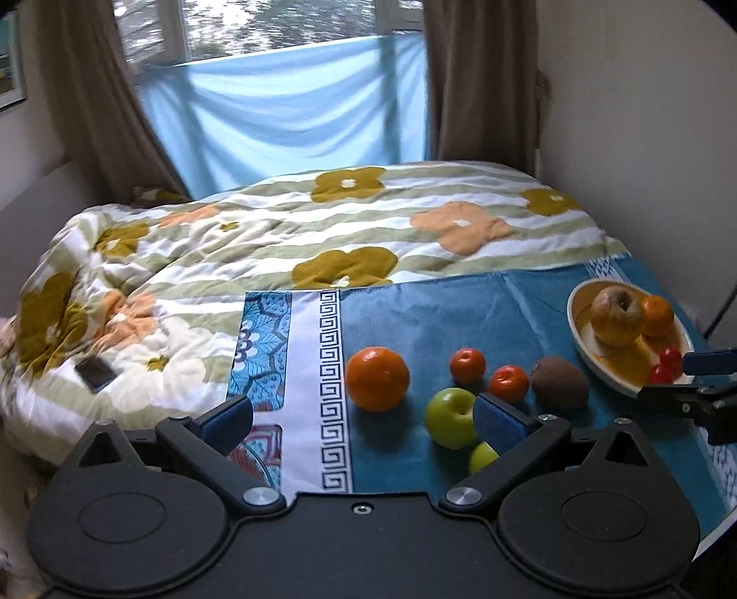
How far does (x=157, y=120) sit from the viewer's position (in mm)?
1220

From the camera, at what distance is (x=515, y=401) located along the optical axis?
307 millimetres

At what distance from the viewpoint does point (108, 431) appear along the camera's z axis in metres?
0.08

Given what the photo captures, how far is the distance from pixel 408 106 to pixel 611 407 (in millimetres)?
1578

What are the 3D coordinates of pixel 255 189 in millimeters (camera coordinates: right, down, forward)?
(-416, -505, 1223)

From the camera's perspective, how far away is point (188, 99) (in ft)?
3.93

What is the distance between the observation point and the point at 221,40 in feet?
3.48

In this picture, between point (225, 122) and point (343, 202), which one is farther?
point (225, 122)

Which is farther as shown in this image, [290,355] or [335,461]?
[290,355]

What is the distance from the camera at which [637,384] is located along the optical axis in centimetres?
30.1

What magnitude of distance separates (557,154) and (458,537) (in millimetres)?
1624

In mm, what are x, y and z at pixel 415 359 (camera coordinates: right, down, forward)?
(58, 44, 373)

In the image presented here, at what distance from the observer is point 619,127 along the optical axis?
0.80m

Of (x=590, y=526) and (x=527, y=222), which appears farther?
(x=527, y=222)

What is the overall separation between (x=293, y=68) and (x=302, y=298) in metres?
1.34

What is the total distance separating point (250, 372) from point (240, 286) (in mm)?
524

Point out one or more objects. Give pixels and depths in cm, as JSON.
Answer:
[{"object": "blue cloth", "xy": [460, 313], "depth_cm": 42.0}]

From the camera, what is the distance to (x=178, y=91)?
45.56 inches
